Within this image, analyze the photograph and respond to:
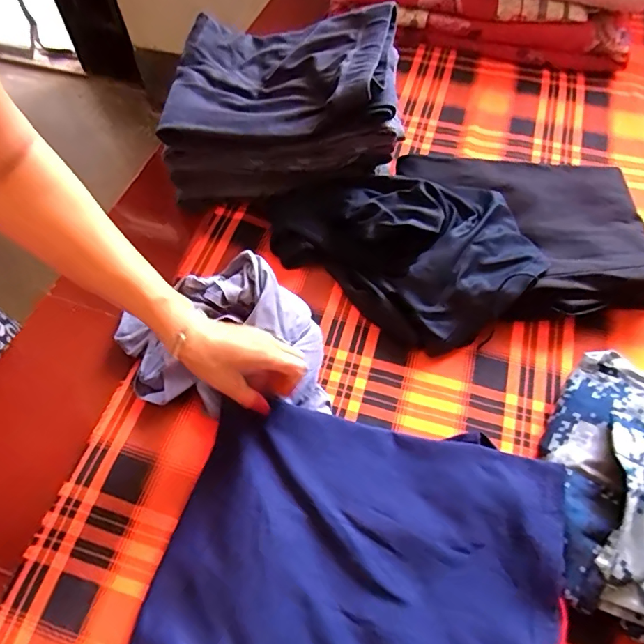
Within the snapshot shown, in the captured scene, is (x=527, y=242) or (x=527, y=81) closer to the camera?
(x=527, y=242)

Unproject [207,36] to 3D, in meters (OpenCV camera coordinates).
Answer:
(-0.170, -0.422, 0.702)

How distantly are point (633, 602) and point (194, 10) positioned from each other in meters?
1.560

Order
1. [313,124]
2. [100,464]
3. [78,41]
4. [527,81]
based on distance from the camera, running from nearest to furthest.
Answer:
[100,464] < [313,124] < [527,81] < [78,41]

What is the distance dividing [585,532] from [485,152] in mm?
574

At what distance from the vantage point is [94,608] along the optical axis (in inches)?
17.67

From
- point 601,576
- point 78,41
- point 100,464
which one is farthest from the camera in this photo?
point 78,41

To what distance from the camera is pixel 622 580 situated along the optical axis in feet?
1.402

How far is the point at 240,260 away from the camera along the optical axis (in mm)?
573

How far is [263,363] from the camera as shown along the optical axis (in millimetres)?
454

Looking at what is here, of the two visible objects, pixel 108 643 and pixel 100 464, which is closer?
pixel 108 643

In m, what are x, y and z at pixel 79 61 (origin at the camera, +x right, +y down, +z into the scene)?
(-0.904, -0.968, 1.765)

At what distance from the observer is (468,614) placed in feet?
1.421

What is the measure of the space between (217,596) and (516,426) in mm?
367

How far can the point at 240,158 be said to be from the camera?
2.090ft

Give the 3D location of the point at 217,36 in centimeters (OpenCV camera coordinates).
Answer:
(-15.4, -42.2, 70.2)

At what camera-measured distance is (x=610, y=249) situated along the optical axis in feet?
2.058

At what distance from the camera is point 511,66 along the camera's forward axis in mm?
892

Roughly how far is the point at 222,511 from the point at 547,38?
3.159 feet

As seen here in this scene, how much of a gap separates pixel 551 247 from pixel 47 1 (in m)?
1.981

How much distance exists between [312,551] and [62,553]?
25.1 cm

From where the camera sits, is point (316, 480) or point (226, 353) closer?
point (226, 353)

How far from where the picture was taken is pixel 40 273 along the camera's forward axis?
1.223 m
